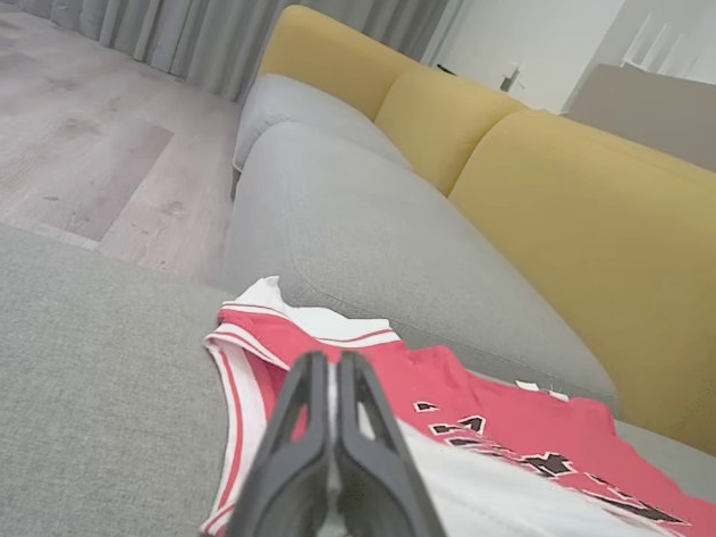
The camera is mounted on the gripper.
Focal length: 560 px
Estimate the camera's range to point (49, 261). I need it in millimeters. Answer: 384
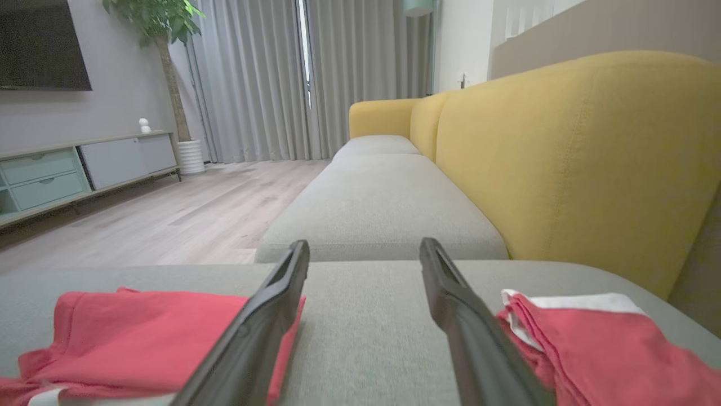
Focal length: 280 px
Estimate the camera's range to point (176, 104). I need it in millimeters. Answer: 2890
